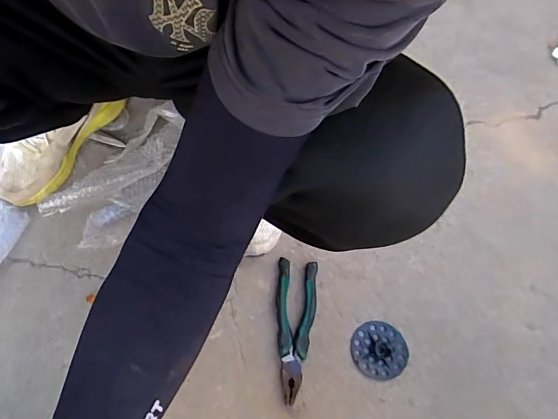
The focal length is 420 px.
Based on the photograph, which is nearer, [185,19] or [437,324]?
[185,19]

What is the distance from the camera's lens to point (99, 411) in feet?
0.81

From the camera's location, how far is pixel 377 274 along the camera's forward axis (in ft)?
2.15

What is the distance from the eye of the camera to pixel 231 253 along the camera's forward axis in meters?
0.28

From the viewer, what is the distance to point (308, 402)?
1.908ft

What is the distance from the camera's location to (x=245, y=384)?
1.897 ft

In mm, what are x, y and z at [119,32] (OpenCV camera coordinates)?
(-119, -132, 289)

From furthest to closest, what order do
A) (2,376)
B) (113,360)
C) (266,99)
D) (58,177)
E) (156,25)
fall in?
(58,177)
(2,376)
(156,25)
(113,360)
(266,99)

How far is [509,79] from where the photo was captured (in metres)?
0.77

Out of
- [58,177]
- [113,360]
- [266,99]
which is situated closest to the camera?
[266,99]

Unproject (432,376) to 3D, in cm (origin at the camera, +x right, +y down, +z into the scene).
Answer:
(20.3, 22.8, 61.9)

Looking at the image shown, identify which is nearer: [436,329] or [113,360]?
[113,360]

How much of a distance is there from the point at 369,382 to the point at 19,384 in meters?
0.48

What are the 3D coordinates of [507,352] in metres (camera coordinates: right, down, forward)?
(0.305, 0.194, 0.632)

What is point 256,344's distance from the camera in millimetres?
597

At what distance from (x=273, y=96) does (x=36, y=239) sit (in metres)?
0.54

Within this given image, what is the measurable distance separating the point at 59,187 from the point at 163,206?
44.5cm

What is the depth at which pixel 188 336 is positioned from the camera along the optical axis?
27.3 centimetres

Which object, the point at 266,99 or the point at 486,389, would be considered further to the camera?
the point at 486,389

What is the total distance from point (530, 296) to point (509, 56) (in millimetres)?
410

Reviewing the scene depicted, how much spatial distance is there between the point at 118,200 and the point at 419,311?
1.578 feet

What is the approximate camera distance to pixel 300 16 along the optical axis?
0.21 metres

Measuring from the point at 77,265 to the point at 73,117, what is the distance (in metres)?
0.22
